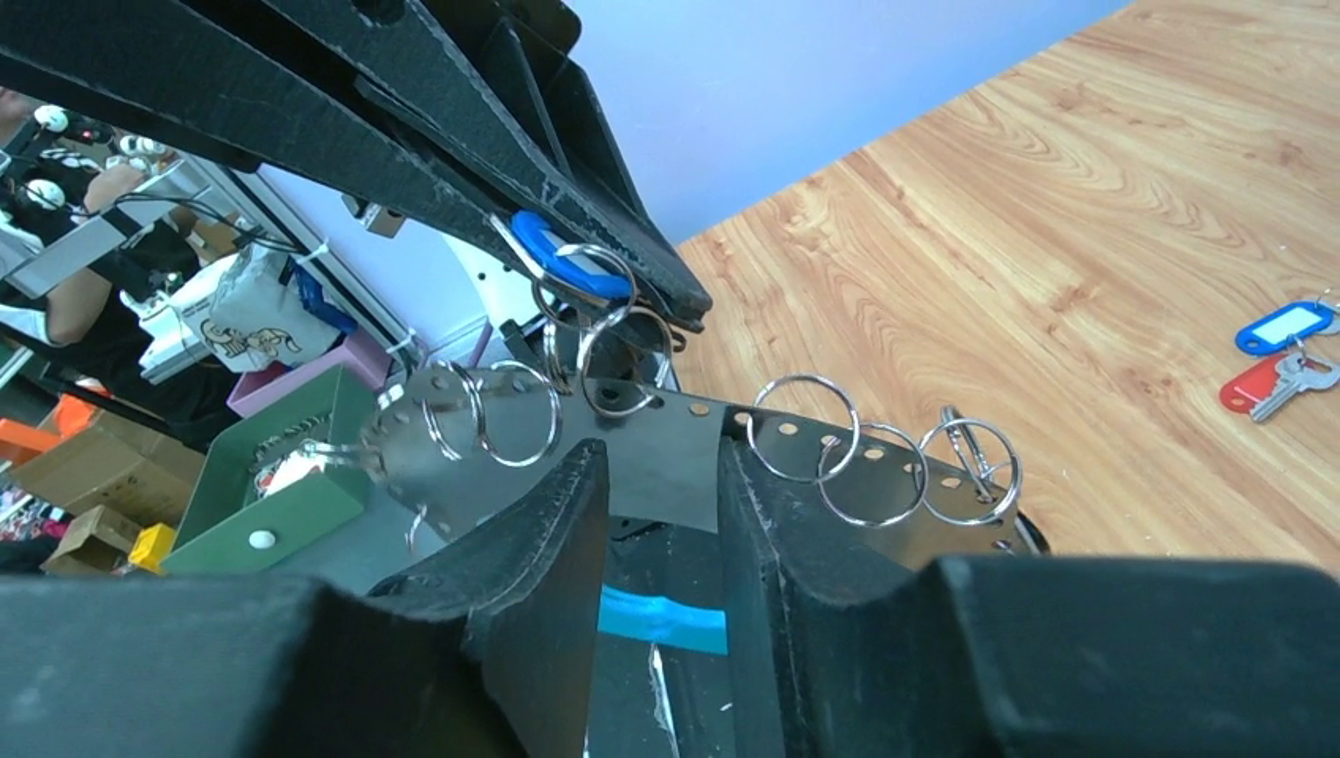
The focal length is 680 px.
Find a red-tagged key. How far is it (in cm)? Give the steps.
Position in the image: (1249, 387)
Edge pixels: (1226, 406), (1275, 366)
Span in the image = √((1275 - 1226)² + (406 - 366)²) = 63 px
True span ≈ 3.5 cm
Depth = focal length · true span / span in the image = 680 · 3.5 / 63 = 37.8 cm
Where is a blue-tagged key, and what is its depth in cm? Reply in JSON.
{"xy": [1299, 319], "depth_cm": 38.3}
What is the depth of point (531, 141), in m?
0.133
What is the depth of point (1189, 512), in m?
0.345
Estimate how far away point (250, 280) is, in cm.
71.6
